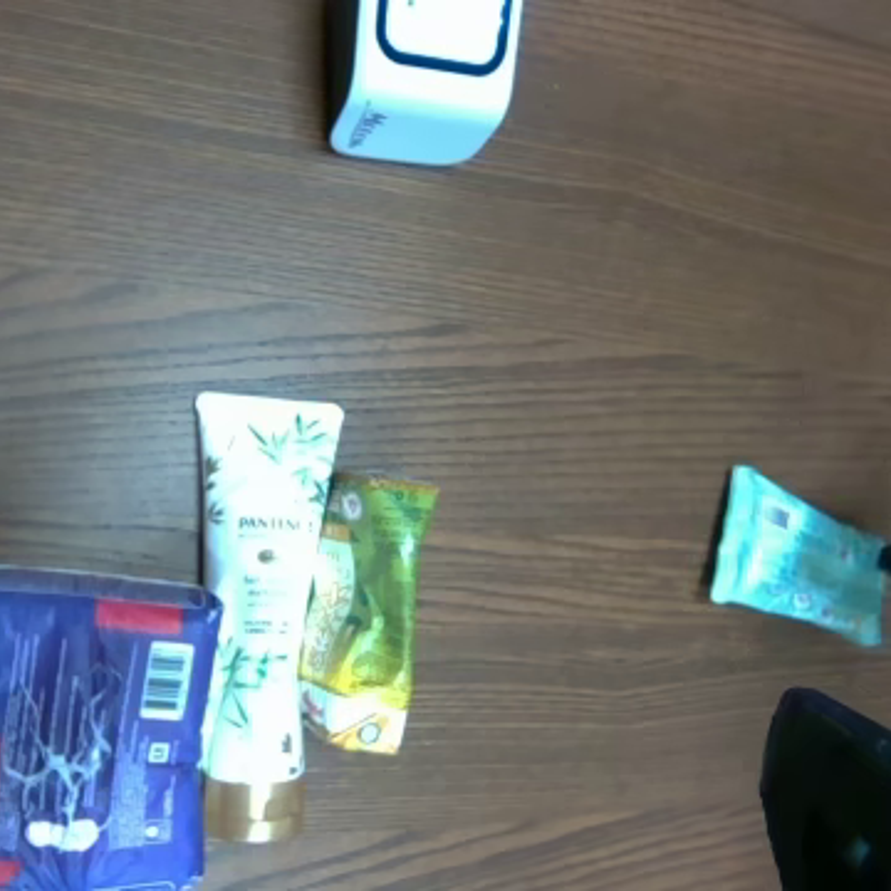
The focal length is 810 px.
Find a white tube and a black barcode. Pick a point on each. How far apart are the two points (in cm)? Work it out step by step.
White tube: at (268, 436), depth ~ 41.2 cm
Black barcode: at (169, 664), depth ~ 35.0 cm
Gap across the image ~ 10.7 cm
Depth gap = 41.2 - 35.0 = 6.2 cm
Straight-line distance = sqrt(gap across the image**2 + depth gap**2) = sqrt(10.7**2 + 6.2**2) = 12.4 cm
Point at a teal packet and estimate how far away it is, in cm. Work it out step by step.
Location: (798, 560)
Edge pixels: (788, 618), (818, 513)
Span in pixels = sqrt((818 - 788)**2 + (618 - 513)**2) = 109 px
True span ~ 7.2 cm
Depth = focal length * true span / span in pixels = 810 * 7.2 / 109 = 53.5 cm
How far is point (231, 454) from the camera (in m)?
0.41
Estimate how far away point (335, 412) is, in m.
0.43
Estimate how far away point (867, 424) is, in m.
0.56
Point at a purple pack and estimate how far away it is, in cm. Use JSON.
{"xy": [65, 679], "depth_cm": 33.5}
